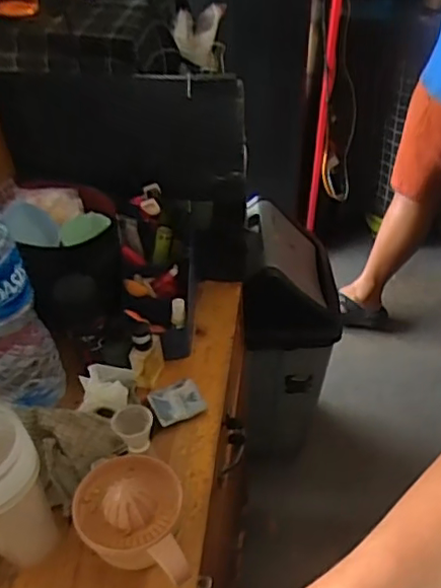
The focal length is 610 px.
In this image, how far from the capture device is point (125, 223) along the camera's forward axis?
0.822 meters

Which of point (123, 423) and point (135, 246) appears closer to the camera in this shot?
point (123, 423)

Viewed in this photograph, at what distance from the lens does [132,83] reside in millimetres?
825

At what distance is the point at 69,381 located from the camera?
2.610 feet

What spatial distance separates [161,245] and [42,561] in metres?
0.426

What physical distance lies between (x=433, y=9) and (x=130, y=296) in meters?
1.505

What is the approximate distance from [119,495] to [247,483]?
3.131 ft

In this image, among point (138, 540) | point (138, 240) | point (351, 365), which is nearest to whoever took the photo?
point (138, 540)

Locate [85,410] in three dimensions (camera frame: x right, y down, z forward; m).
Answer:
(-0.166, 0.146, 0.761)

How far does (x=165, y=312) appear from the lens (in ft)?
2.828

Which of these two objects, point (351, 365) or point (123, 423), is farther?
point (351, 365)

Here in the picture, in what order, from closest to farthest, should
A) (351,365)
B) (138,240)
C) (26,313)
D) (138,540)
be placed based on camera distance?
(138,540)
(26,313)
(138,240)
(351,365)

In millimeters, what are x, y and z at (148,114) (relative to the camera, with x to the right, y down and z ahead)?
(-87, -221, 832)

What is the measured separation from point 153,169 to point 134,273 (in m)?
0.143

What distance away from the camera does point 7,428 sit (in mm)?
552

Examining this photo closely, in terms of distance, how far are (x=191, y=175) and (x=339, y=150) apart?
1.306 meters

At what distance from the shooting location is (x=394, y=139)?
2.117 m

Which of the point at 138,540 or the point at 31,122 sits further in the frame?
the point at 31,122

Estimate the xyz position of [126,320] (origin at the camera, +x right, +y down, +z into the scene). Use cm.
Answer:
(-11.5, 3.6, 77.4)

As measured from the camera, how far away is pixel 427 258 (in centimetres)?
222.1

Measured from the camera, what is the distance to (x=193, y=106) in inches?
31.64

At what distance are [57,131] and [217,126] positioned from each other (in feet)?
0.709

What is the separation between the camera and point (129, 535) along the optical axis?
593 millimetres
